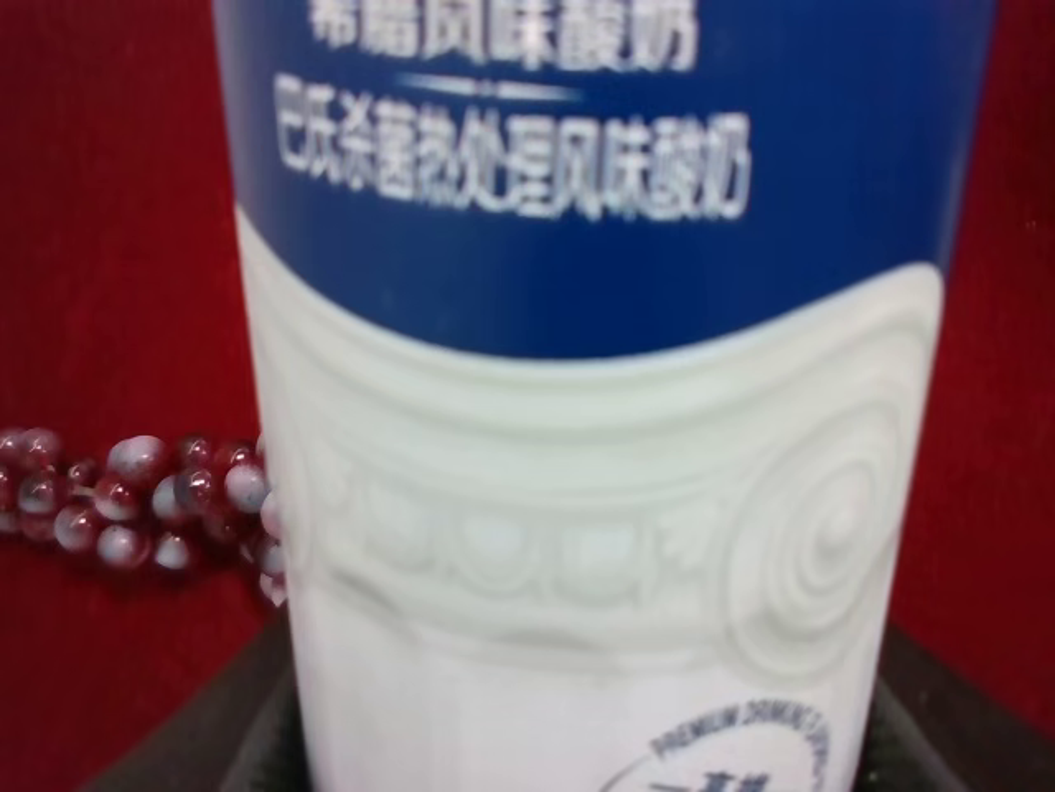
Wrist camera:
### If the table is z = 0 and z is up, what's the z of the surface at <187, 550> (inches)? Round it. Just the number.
1

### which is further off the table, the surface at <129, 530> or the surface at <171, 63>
surface at <129, 530>

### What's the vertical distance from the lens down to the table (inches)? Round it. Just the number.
15

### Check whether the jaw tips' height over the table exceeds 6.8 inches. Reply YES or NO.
YES

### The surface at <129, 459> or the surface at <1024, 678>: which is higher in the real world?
surface at <129, 459>

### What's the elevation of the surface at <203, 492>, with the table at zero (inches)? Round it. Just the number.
2

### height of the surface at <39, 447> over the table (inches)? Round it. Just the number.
1

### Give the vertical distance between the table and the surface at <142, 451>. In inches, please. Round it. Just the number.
2

